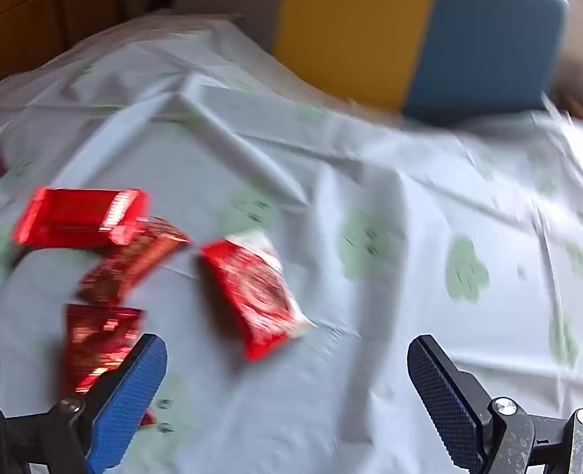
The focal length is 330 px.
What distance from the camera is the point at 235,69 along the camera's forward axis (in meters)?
0.547

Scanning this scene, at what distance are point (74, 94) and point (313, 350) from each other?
0.467m

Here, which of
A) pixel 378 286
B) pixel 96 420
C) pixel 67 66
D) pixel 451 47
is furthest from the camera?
pixel 451 47

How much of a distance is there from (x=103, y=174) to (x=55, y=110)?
20.8 cm

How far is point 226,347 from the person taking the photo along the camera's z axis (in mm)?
187

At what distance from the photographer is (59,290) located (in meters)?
0.188

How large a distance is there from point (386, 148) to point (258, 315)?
0.769ft

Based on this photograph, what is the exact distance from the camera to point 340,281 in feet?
0.741

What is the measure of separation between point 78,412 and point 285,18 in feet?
3.023

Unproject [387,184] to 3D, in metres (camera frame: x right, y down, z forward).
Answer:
(0.088, -0.049, 0.288)

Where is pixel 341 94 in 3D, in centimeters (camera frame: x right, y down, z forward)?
(13.6, -38.6, 81.2)

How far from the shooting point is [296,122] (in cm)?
34.1

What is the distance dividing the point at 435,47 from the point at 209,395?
0.852 m

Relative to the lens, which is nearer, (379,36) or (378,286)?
(378,286)

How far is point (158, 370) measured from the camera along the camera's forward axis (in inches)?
3.98

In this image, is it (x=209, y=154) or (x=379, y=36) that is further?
(x=379, y=36)

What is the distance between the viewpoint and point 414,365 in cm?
10.3

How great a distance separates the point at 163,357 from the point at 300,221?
0.166m

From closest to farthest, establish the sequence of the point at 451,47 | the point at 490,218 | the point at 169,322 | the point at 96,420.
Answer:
the point at 96,420 < the point at 169,322 < the point at 490,218 < the point at 451,47

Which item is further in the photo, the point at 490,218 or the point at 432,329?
the point at 490,218

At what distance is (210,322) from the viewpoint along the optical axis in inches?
7.70

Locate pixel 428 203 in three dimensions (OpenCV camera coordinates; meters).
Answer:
(0.127, -0.032, 0.282)

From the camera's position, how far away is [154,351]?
0.100 m
